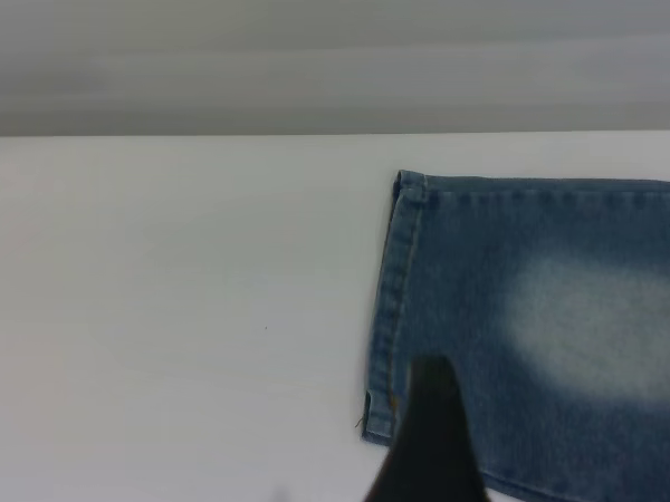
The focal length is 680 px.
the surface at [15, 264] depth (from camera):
46.1 cm
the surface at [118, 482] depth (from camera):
39.7 cm
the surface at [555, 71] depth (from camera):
55.2 cm
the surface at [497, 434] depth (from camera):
41.0 cm
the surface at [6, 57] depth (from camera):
52.0 cm
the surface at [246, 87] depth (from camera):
55.6 cm
